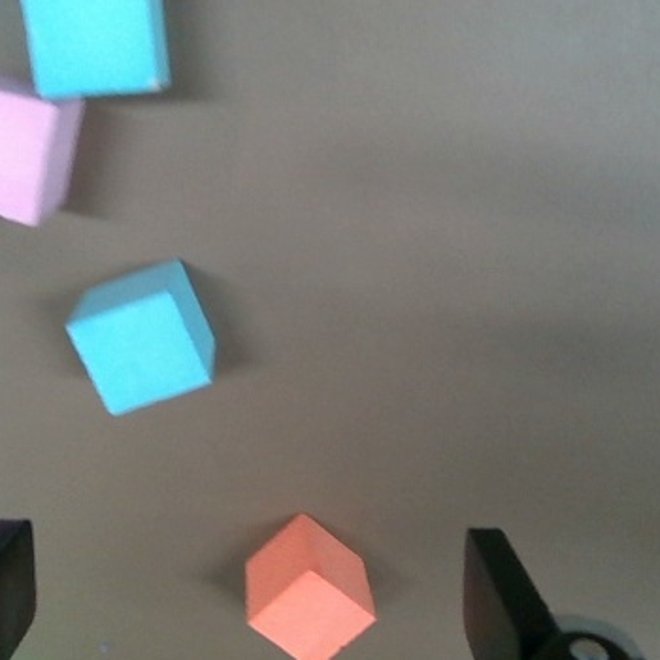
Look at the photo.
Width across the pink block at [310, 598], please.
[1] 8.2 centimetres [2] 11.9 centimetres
[1]
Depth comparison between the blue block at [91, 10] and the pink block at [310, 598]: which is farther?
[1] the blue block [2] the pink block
[2]
